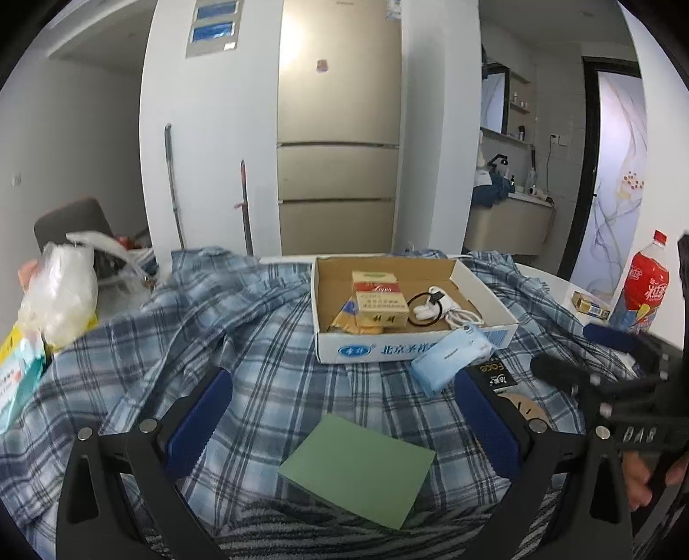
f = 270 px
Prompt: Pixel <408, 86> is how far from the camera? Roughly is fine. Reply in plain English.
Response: About 134 cm from the camera.

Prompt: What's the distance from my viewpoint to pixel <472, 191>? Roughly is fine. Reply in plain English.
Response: Roughly 130 cm from the viewpoint.

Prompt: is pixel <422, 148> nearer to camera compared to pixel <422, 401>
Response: No

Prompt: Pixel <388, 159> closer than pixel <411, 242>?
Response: Yes

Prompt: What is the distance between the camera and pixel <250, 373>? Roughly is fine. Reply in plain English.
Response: I'd estimate 24 cm.

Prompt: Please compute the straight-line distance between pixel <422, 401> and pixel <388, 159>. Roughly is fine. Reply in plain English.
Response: Around 107 cm.

